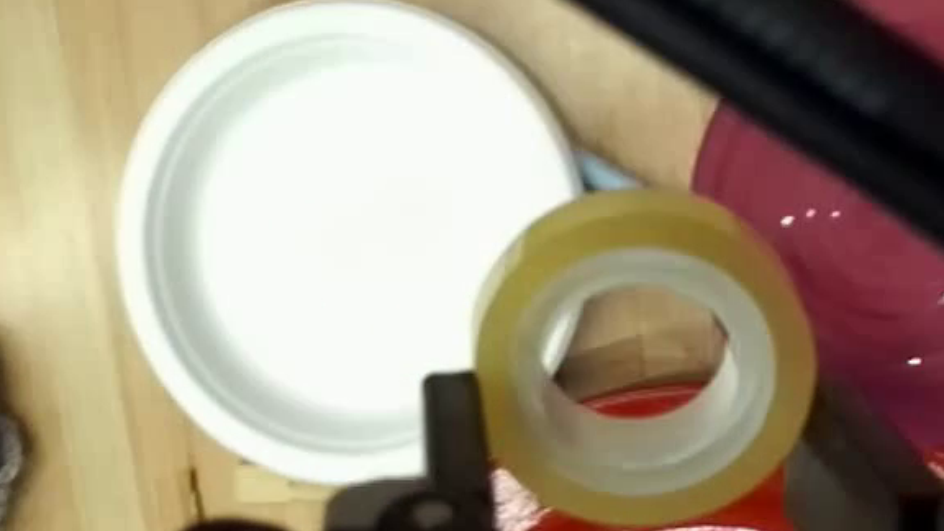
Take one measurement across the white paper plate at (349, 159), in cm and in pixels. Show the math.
Real span: about 15.4 cm
Edges: (206, 430), (439, 17)
Span in pixels = sqrt((439 - 206)^2 + (430 - 17)^2) = 474 px
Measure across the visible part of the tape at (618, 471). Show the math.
Real span: about 5.0 cm
Edges: (616, 192), (672, 520)
Span in pixels = sqrt((672 - 616)^2 + (520 - 192)^2) = 333 px
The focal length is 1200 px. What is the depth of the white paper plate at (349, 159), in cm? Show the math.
Distance from the camera = focal length * real span / span in pixels = 1200 * 15.4 / 474 = 39.0 cm
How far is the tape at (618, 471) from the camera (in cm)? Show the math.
Distance from the camera = focal length * real span / span in pixels = 1200 * 5.0 / 333 = 18.0 cm
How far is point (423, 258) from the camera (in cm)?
39.1
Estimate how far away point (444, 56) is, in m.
0.37
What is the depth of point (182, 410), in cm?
43.4
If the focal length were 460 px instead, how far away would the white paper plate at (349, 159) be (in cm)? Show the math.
Distance from the camera = focal length * real span / span in pixels = 460 * 15.4 / 474 = 14.9 cm
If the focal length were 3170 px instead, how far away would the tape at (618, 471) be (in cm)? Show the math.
Distance from the camera = focal length * real span / span in pixels = 3170 * 5.0 / 333 = 47.6 cm
